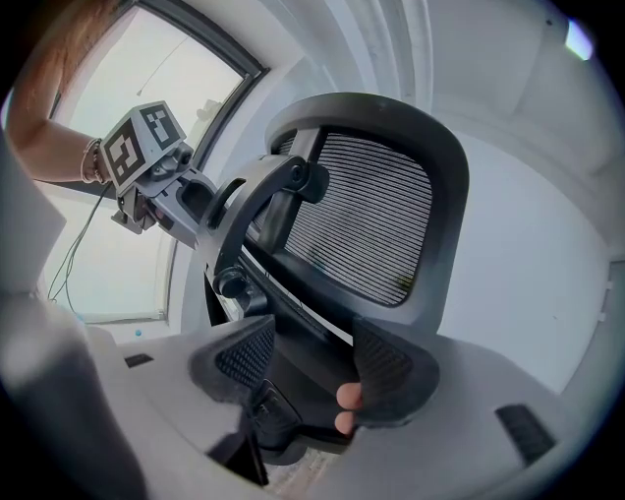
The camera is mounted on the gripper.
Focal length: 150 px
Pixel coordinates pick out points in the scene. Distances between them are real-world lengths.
> Now find how far the spot at 278,182 is from the spot at 240,163.
Between the spot at 240,163 and the spot at 278,182, the distance is 20 in.
> What's the depth to the spot at 256,302?
From where the picture was taken, the spot at 256,302 is about 4 in away.
> Which is at less depth: the spot at 218,144 or the spot at 278,182?
Measured from the camera, the closer of the spot at 218,144 and the spot at 278,182 is the spot at 278,182.
> I need to know: is the spot at 240,163 nearer the camera than the spot at 261,299 is?
no
> The spot at 298,343 — depth?
Measured from the camera, the spot at 298,343 is 4 in away.
> Give me the depth of the spot at 312,290.
Along the camera's viewing axis, the spot at 312,290 is 4 in out.
